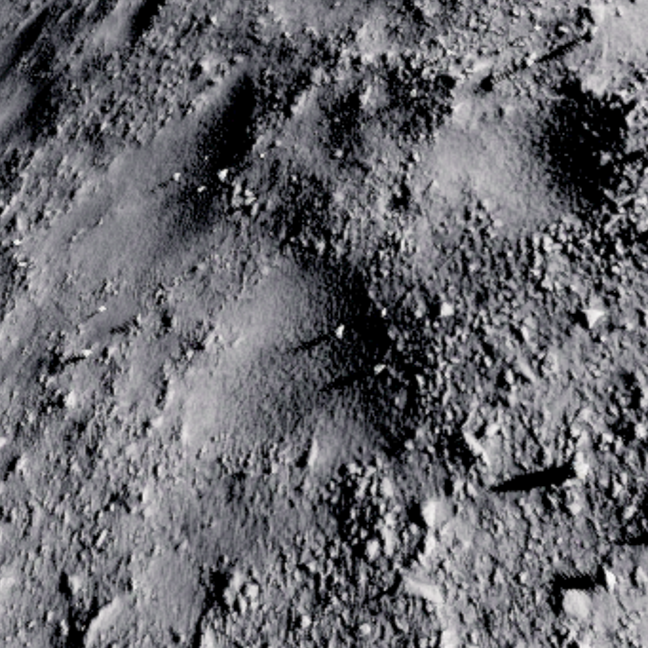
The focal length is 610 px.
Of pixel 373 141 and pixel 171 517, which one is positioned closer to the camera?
pixel 171 517

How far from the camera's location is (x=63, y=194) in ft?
13.3

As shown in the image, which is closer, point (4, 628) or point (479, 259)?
point (479, 259)

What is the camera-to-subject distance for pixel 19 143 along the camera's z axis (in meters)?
4.88

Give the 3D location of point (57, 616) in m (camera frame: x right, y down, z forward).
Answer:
(-0.98, 1.09, 2.36)

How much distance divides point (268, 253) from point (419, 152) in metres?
0.82

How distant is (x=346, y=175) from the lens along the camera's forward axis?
2836 millimetres

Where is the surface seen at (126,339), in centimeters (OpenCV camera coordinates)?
(-94, 7, 298)

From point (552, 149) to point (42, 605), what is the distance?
105 inches

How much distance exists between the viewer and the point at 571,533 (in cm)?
167

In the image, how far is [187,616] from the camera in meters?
2.11

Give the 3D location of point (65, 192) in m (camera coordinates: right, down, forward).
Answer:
(-1.67, -0.86, 4.06)

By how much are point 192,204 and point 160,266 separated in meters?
0.40

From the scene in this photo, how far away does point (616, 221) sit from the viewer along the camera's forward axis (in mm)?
2072

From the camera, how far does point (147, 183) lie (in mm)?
3620

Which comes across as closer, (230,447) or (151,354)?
(230,447)

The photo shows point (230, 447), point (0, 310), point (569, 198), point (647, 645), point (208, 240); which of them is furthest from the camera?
point (0, 310)

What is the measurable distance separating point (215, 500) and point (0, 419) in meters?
1.46

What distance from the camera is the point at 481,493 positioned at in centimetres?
184

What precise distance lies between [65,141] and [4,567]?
302cm

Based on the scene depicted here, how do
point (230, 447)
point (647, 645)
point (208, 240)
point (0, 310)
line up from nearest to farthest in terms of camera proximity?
point (647, 645) → point (230, 447) → point (208, 240) → point (0, 310)

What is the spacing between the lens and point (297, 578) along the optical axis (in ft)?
6.54

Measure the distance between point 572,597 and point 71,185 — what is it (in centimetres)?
376
